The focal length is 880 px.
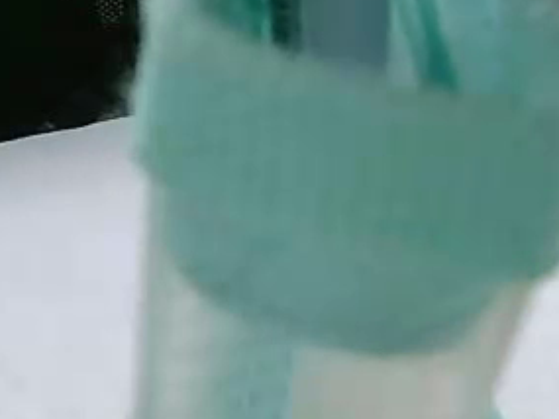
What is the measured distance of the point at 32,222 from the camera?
0.408 metres

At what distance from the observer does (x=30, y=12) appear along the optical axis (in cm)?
57.9

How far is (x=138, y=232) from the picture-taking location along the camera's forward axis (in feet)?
1.304

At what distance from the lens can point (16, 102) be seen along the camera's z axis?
2.043 feet

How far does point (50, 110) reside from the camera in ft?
2.077

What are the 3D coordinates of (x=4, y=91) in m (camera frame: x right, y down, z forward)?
(-0.192, -0.083, 0.615)

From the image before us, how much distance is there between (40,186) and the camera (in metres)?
0.432

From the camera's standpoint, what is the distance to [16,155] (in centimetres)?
45.5

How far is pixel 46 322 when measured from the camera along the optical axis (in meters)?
0.351

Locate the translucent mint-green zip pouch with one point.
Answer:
(338, 263)

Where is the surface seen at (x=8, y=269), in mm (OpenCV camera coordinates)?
(-119, 26, 380)
